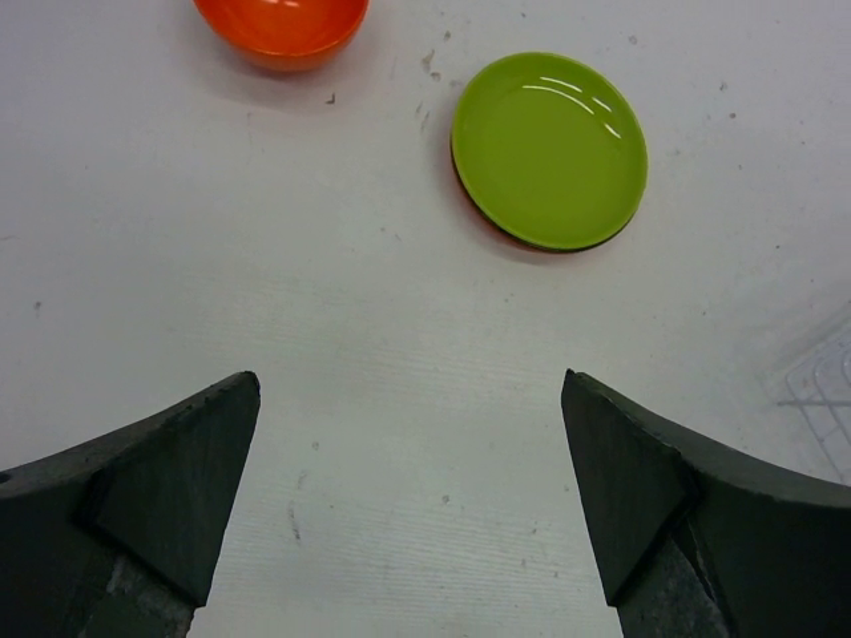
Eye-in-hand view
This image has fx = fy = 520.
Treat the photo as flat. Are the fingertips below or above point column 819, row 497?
above
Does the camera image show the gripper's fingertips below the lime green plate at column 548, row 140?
yes
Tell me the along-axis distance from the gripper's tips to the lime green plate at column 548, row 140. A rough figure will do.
28 cm
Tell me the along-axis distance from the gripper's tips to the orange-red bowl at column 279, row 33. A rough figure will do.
31 cm
